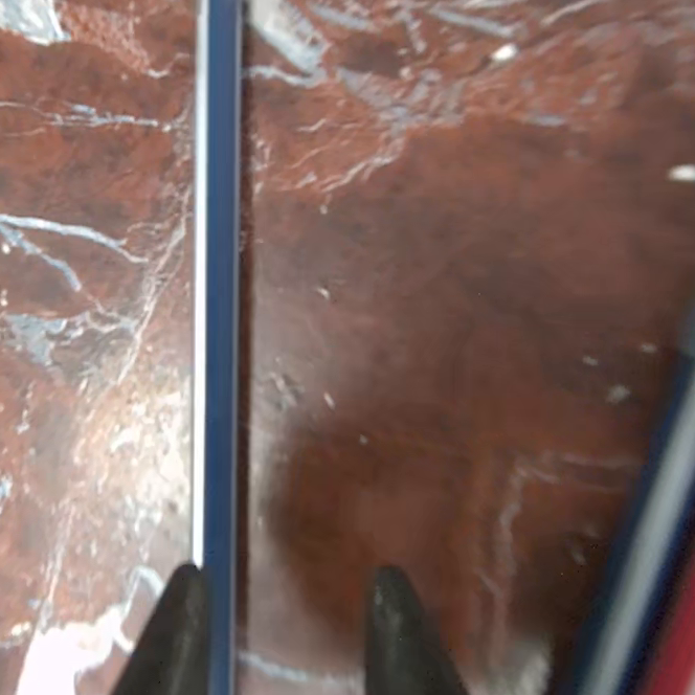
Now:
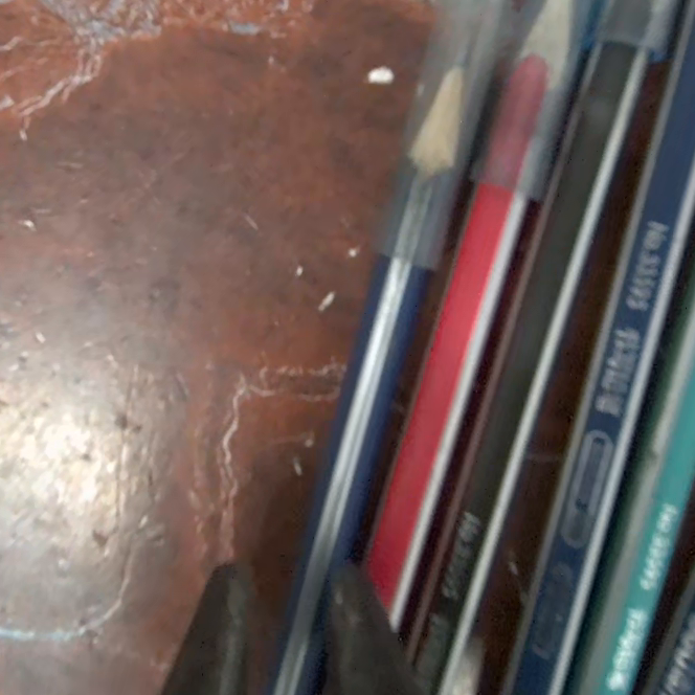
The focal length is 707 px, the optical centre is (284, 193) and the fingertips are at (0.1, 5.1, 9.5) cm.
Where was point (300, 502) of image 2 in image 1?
[582, 592]
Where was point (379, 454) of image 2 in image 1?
[673, 557]
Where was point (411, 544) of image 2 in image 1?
out of view
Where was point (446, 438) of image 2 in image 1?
out of view
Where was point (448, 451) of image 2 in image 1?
out of view
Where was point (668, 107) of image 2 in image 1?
out of view
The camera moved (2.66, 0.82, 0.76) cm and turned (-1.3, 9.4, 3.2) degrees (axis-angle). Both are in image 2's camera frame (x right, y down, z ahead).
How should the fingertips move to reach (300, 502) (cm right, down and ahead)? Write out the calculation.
Same point in image 1: (582, 592)
Lens distortion: small
Without the rotation = (582, 592) rotated by (1.3, -9.4, -3.2) degrees = (470, 537)
Shift in x = 470 − 300 = 170 px
Pixels from centre = 470 − 284 = 186 px
Depth = (focal length × move right − pixels from centre × move ahead) / shift = (707 × 2.66 − 186 × 0.76) / 170 = (1880.62 − 141.36) / 170 = 1739.26 / 170 = 10.2 cm
Right of the camera ≈ 0.2 cm
Down from the camera ≈ 4.1 cm
From the fingertips = (right, down, depth) − fingertips = (0.2, 4.1, 10.2) − (0.1, 5.1, 9.5) = (0.1, -1.0, 0.7) cm
Would closing now pinch that exact spot? maybe
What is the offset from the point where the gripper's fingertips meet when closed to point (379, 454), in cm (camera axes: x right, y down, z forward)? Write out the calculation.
Same point in image 1: (673, 557)
Lens distortion: small
Without the rotation = (673, 557) rotated by (1.3, -9.4, -3.2) degrees = (547, 494)
Shift in x = 547 − 379 = 168 px
Pixels from centre = 547 − 284 = 263 px
Depth = (focal length × move right − pixels from centre × move ahead) / shift = (707 × 2.66 − 263 × 0.76) / 168 = (1880.62 − 199.88) / 168 = 1680.74 / 168 = 10.0 cm
Right of the camera ≈ 1.3 cm
Down from the camera ≈ 3.4 cm
From the fingertips = (right, down, depth) − fingertips = (1.3, 3.4, 10.0) − (0.1, 5.1, 9.5) = (1.2, -1.7, 0.5) cm
Would closing now pinch that exact spot? maybe
